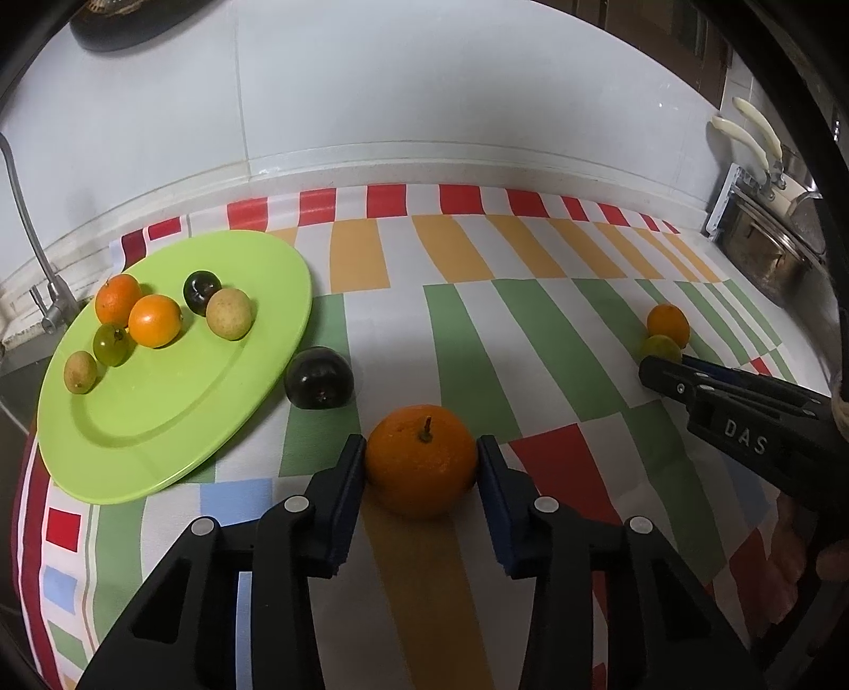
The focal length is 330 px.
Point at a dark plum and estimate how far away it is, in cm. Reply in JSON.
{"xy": [319, 378], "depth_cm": 12.8}
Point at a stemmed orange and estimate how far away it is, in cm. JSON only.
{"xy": [422, 467], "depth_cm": 9.2}
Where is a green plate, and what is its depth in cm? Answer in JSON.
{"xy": [159, 425], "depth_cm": 12.0}
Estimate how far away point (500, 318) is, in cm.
19.0
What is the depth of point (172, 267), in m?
0.196
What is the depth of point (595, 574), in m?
0.097
